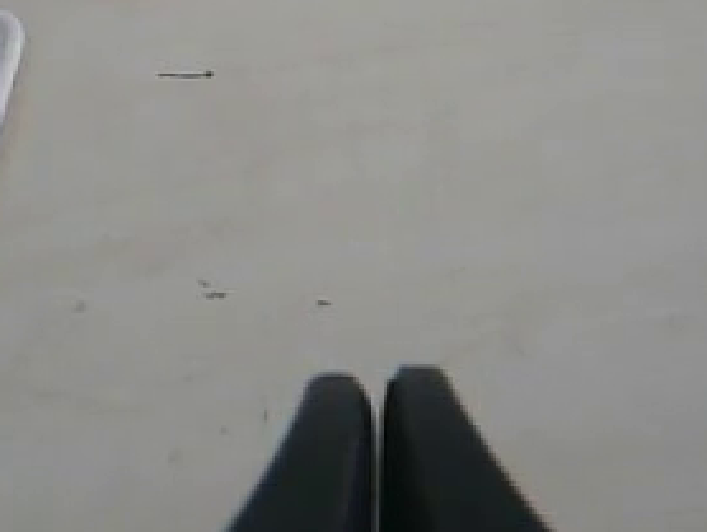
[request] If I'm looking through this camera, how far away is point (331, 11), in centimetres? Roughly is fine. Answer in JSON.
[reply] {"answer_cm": 48}
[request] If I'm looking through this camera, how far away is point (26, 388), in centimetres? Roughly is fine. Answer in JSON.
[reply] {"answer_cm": 36}
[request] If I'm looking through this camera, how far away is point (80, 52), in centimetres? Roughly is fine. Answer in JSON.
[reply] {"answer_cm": 50}
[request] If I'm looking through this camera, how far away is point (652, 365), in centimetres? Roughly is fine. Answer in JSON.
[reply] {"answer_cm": 32}
